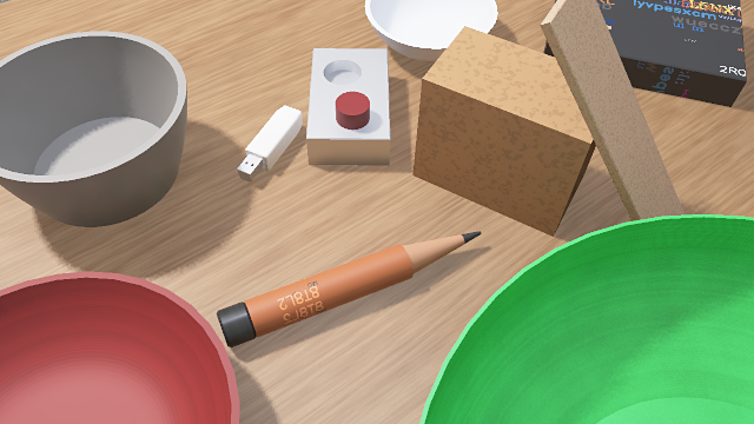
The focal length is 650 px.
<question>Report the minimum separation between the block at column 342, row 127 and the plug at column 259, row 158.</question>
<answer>Around 0.5 cm.</answer>
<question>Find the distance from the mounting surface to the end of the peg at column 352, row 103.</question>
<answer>Around 1.0 cm.</answer>
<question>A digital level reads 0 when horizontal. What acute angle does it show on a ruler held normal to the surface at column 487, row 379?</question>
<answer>Around 43 deg.</answer>
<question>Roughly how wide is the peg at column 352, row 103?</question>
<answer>Around 1.8 cm.</answer>
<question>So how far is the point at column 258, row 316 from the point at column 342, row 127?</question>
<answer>Around 11.4 cm.</answer>
